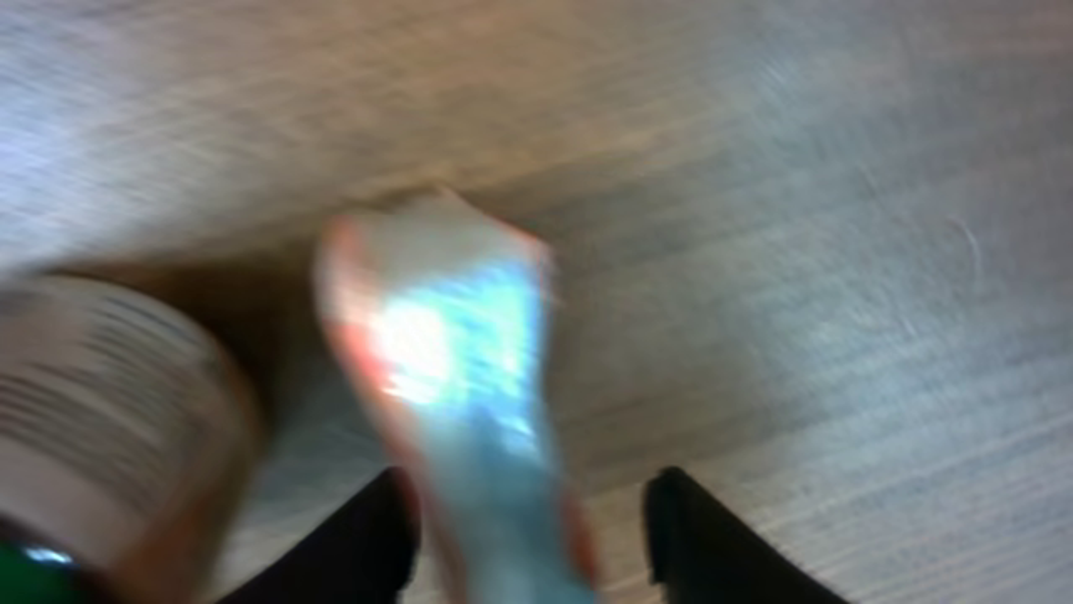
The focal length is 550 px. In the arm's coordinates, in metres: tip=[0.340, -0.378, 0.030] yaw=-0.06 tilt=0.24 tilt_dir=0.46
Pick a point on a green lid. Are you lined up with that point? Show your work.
Green lid: at (42, 576)
Going straight down, the gripper lands at: (526, 475)
Gap right in the picture ~ -0.066 m
Gap up in the picture ~ 0.007 m (measured parallel to the ground, though from here the point appears below the landing spot)
Picture right, in the arm's axes = (cos(yaw), sin(yaw)) = (cos(-0.06), sin(-0.06)) = (0.998, -0.060)
Picture up, in the arm's axes = (-sin(yaw), cos(yaw)) = (0.060, 0.998)
Move = gap right * picture right + gap up * picture up = -0.066 * (0.998, -0.060) + 0.007 * (0.060, 0.998) = (-0.065, 0.011) m
Target = tip + move = (0.340, -0.378) + (-0.065, 0.011) = (0.275, -0.367) m
Length of the move = sqrt((-0.065)**2 + 0.011**2) = 0.066 m
Lined up (within 0.02 m)? 0.066 >= 0.02, so no
